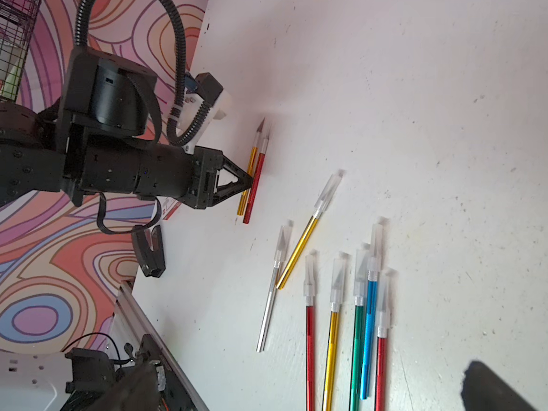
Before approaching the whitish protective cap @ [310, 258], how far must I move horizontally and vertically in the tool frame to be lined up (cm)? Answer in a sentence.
To center the whitish protective cap @ [310, 258] on the tool axis, the gripper moves 0.5cm to the left and 12.9cm down.
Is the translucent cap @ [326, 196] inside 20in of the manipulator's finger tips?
yes
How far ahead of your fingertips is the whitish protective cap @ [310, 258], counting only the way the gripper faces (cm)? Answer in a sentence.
Depth-wise, along the approach, the whitish protective cap @ [310, 258] lies in front of the fingers by 22.9cm.
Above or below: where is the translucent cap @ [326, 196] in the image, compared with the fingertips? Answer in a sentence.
In the image, the translucent cap @ [326, 196] is above the fingertips.
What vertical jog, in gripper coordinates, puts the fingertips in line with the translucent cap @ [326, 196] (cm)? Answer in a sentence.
The gripper's vertical error to the translucent cap @ [326, 196], expressed in its own frame, is 7.2cm down.
